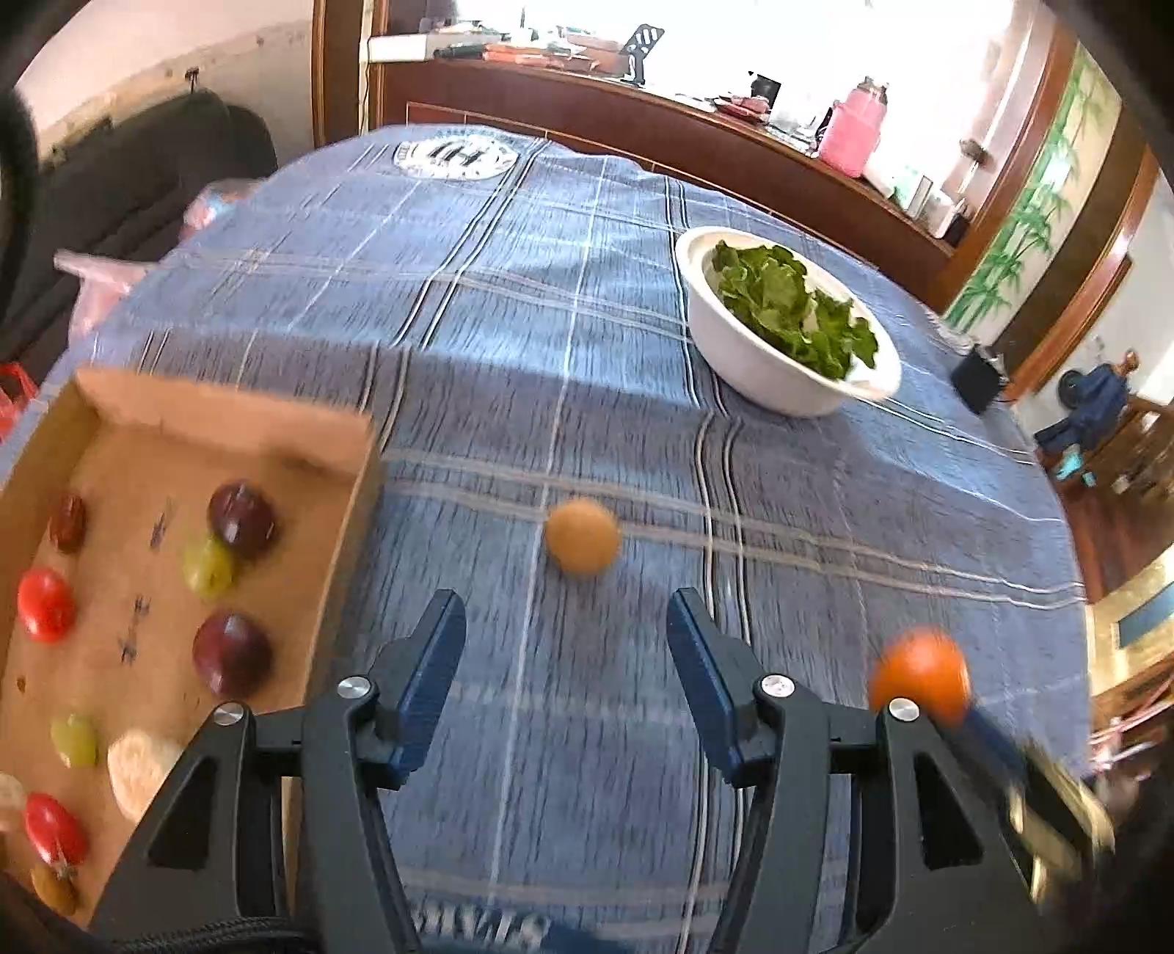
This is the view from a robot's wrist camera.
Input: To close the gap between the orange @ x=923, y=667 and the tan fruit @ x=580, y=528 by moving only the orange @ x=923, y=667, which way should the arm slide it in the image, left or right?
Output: left
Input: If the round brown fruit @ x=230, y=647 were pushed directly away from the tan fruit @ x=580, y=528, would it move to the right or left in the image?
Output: left
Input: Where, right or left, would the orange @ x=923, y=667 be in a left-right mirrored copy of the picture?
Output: left
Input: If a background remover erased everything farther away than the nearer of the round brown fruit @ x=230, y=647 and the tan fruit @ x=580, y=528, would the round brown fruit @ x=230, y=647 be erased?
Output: no
